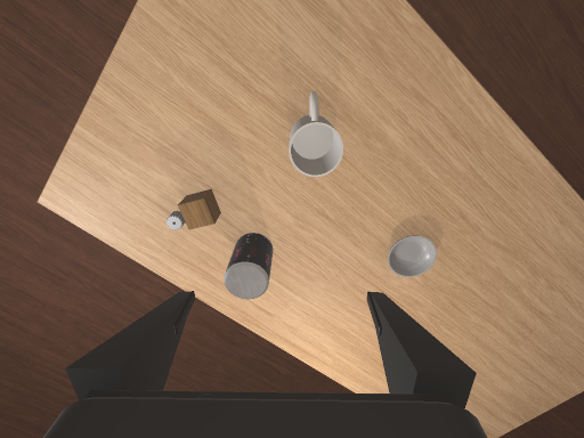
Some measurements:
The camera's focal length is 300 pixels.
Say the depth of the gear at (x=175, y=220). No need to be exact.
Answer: 54 centimeters
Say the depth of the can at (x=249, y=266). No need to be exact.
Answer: 48 centimeters
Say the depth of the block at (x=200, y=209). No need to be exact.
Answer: 51 centimeters
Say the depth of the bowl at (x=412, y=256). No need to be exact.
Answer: 59 centimeters
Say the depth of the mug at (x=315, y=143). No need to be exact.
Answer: 50 centimeters
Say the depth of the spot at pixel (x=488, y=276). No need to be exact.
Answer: 62 centimeters
